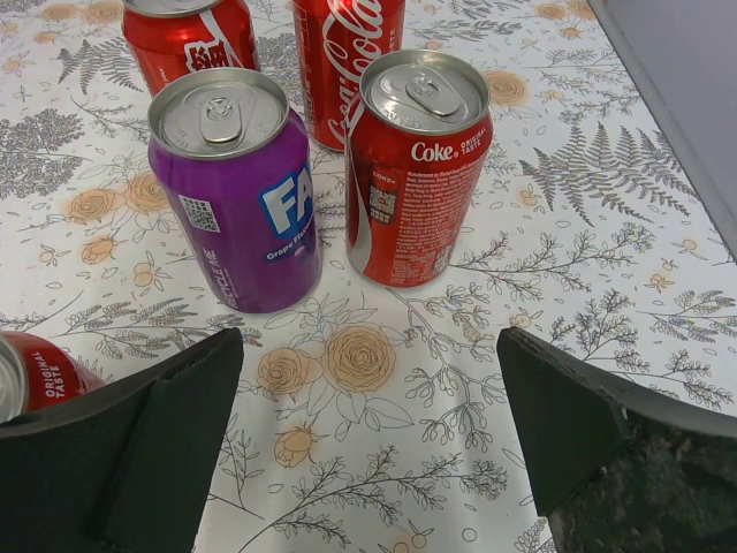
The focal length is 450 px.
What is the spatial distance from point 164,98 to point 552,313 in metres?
0.23

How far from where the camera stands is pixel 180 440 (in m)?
0.11

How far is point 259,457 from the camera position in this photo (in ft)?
0.71

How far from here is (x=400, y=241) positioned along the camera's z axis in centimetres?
22.2

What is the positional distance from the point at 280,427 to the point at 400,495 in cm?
6.6

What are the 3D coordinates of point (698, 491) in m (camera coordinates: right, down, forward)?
(0.046, 0.029, 0.062)

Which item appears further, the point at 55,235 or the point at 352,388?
the point at 55,235

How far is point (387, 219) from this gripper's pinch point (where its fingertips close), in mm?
77

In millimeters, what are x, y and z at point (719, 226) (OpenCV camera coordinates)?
(237, -38, 304)

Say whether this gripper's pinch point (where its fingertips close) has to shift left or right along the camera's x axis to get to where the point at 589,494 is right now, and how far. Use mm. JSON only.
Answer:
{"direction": "right", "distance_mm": 46}

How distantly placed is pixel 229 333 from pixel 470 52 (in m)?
0.36

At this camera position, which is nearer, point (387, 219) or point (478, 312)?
point (387, 219)

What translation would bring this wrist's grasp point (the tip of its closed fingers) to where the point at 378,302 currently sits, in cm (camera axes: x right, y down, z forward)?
(0.4, -0.7, 11.4)

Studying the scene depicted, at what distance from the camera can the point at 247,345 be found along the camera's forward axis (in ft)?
0.81

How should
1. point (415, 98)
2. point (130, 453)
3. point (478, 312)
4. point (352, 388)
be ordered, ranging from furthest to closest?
1. point (478, 312)
2. point (352, 388)
3. point (415, 98)
4. point (130, 453)

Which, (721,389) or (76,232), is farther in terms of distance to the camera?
(76,232)

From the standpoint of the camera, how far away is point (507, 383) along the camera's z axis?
0.15 meters

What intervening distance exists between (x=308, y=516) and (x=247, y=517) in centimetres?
2.7

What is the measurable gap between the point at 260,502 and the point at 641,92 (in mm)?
422

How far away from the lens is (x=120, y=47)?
1.259 ft

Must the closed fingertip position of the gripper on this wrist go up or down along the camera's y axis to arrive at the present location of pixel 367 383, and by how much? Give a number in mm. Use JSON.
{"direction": "down", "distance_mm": 35}

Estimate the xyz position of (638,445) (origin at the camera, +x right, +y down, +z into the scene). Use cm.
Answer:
(4.6, 2.8, 7.6)

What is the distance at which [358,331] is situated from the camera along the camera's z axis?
9.96 inches

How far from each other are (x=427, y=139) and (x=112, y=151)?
0.26 m

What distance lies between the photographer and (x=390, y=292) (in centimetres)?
26.7

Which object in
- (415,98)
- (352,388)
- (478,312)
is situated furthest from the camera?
(478,312)

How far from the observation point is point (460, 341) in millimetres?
252
